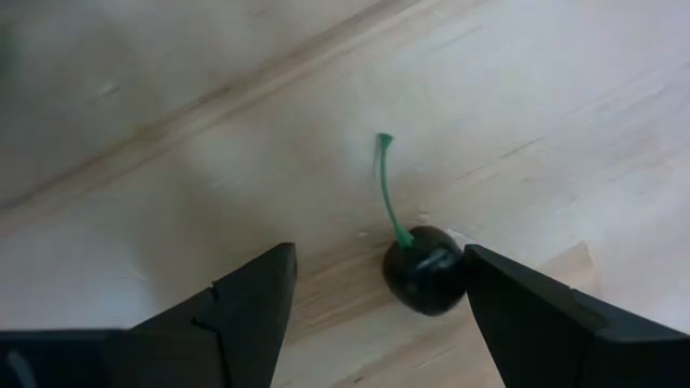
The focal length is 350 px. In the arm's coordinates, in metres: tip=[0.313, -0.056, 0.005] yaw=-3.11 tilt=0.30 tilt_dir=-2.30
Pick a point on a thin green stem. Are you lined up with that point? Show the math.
Thin green stem: pixel (385, 185)
Where the gripper would land: (380, 258)
Error right in the picture ≈ 0.004 m
Error up in the picture ≈ 0.022 m
Picture right, in the arm's axes = (cos(yaw), sin(yaw)) = (cos(-3.11), sin(-3.11)) = (-1.000, -0.032)
Picture up, in the arm's axes = (-sin(yaw), cos(yaw)) = (0.032, -1.000)
Move = error right × picture right + error up × picture up = 0.004 × (-1.000, -0.032) + 0.022 × (0.032, -1.000) = (-0.003, -0.022) m
Target = tip + move = (0.313, -0.056) + (-0.003, -0.022) = (0.310, -0.078) m
Distance to move = √((-0.003)² + (-0.022)²) = 0.022 m
Lined up (within 0.02 m)? 0.022 ≥ 0.02, so no
